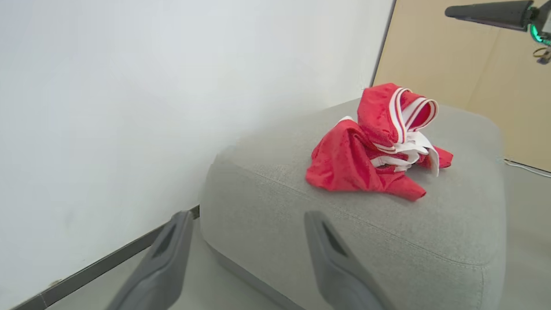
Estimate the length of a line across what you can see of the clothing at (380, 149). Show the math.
Real size ~ 16.5 cm
Edge pixels: (375, 191), (388, 83)
Size in the image = sqrt((388 - 375)**2 + (191 - 83)**2) = 109 px
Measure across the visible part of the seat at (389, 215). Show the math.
Real size ~ 50.1 cm
Edge pixels: (217, 156), (505, 256)
Size in the image = sqrt((505 - 217)**2 + (256 - 156)**2) = 305 px
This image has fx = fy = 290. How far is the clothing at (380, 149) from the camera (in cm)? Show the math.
Depth = focal length * real size / size in the image = 290 * 16.5 / 109 = 43.9 cm
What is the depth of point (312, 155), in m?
0.514
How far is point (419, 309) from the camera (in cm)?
37.5
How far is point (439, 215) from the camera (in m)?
0.402
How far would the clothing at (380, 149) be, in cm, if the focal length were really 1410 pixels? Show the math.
Depth = focal length * real size / size in the image = 1410 * 16.5 / 109 = 213.4 cm
